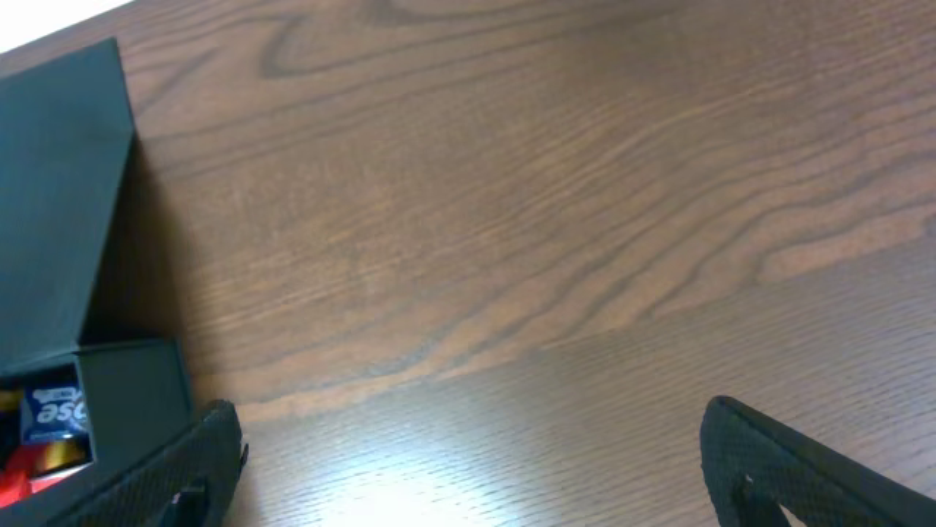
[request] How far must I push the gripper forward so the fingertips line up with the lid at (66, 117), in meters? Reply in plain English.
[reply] Along the tool axis, the lid at (66, 117) sits beyond the tool tip by 0.314 meters.
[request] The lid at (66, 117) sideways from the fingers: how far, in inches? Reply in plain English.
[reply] The left/right displacement of the lid at (66, 117) relative to the tool tip is 12.6 inches to the left.
